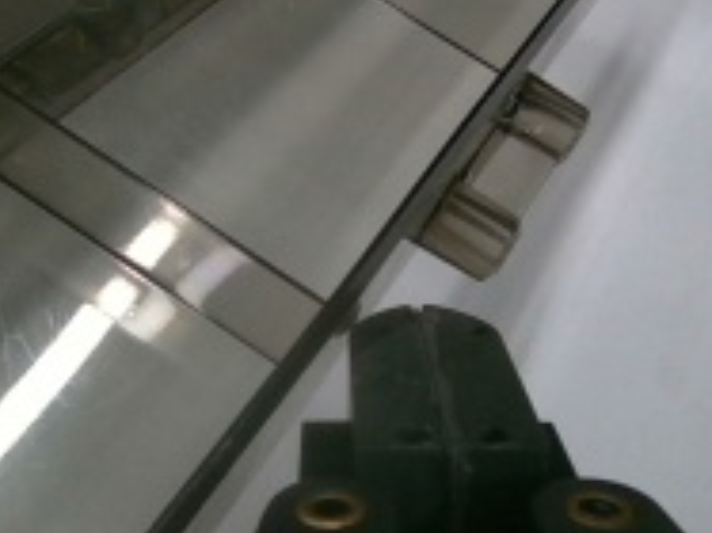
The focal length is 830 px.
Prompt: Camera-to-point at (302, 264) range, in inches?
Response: I'd say 6.1 inches.

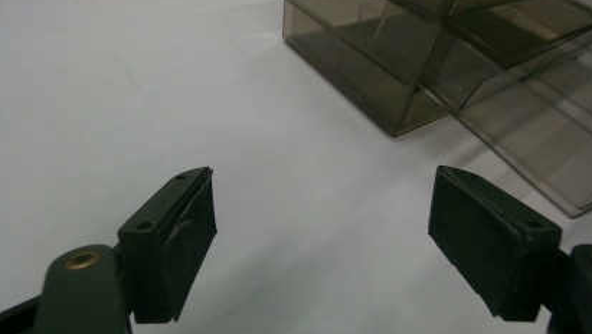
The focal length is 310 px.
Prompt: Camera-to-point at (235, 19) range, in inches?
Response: I'd say 10.3 inches.

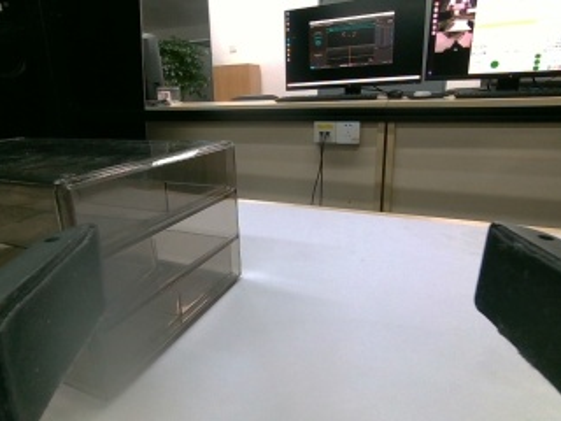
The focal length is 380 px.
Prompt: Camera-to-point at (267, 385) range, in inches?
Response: I'd say 8.7 inches.

